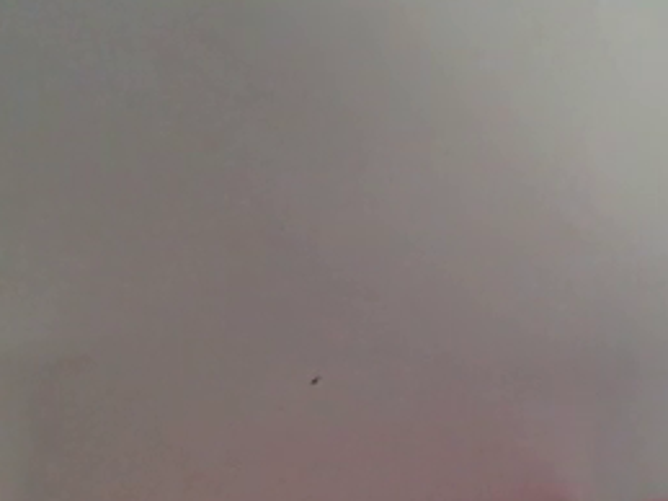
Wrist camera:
the spot at pixel (29, 272) range from camera (mm) = 119
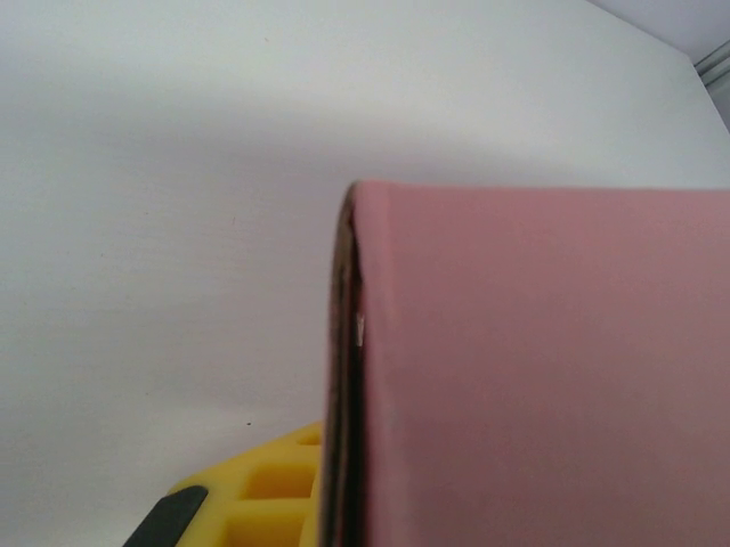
the spot at pixel (34, 123) range from camera (mm) = 174
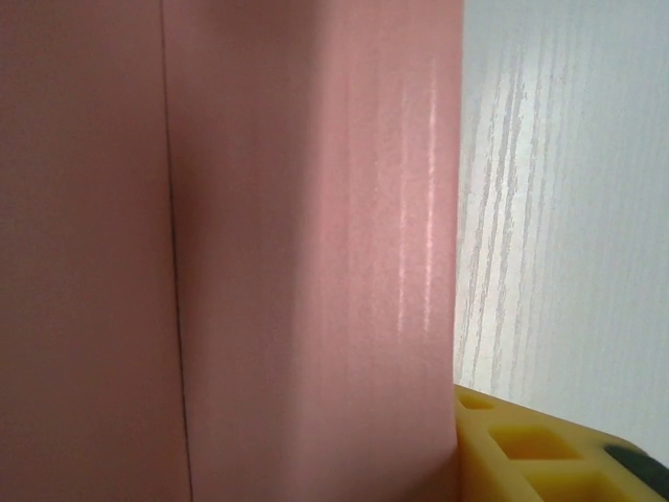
the spot at pixel (420, 320) range from camera (mm) = 64
